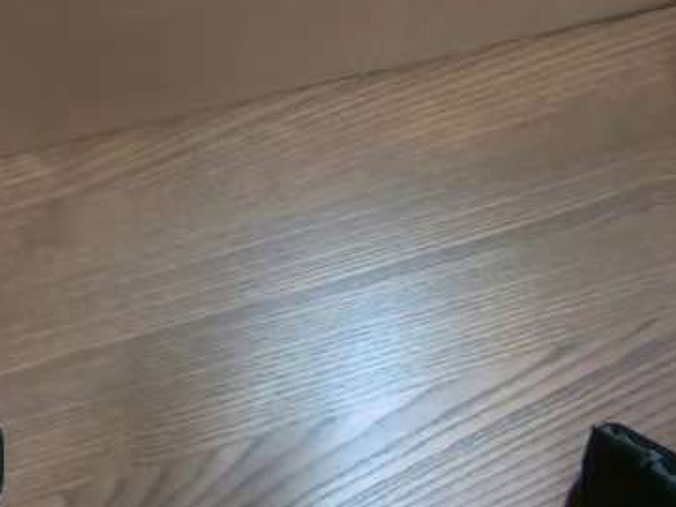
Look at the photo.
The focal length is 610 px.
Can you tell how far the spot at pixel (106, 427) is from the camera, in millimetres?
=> ~410 millimetres
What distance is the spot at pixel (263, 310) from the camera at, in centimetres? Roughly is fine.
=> ~45 centimetres
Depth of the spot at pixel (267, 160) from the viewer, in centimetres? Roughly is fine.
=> ~48 centimetres
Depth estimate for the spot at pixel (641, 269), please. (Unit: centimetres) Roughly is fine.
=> ~49 centimetres
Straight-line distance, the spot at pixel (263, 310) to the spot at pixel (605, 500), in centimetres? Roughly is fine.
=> ~36 centimetres
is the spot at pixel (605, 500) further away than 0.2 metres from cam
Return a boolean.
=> false
